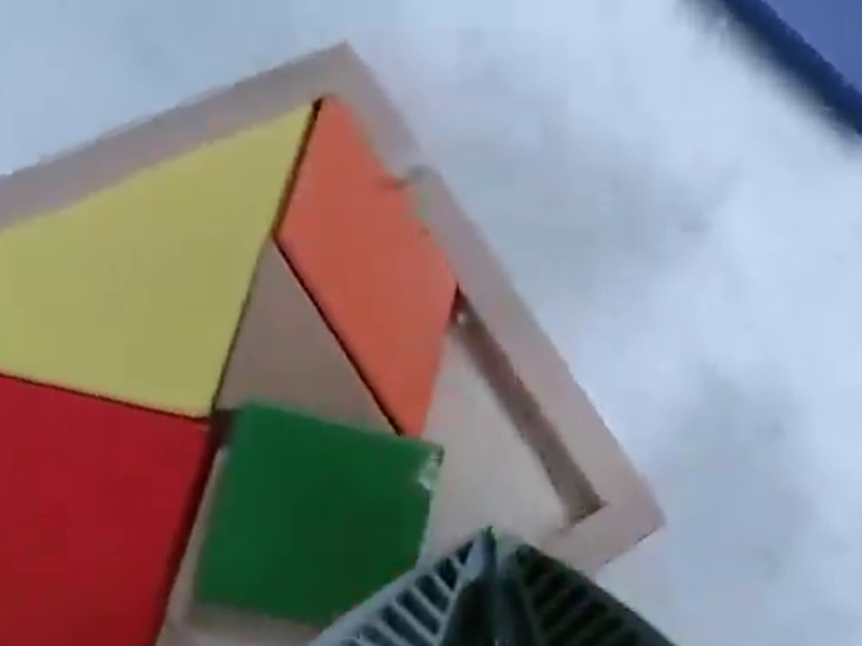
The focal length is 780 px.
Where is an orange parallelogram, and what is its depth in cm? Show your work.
Pixel: (367, 261)
Opposite edges: (314, 302), (426, 231)
Size in the image = sqrt((426 - 314)**2 + (302 - 231)**2) = 133 px
Real size ~ 2.5 cm
Distance = focal length * real size / size in the image = 780 * 2.5 / 133 = 14.7 cm
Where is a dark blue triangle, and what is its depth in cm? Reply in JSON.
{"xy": [821, 46], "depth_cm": 18.5}
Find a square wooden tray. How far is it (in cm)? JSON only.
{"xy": [556, 443], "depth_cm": 15.1}
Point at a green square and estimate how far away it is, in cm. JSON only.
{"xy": [308, 513], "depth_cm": 13.6}
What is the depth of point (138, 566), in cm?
13.1
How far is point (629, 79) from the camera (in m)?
0.18
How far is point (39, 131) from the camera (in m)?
0.16
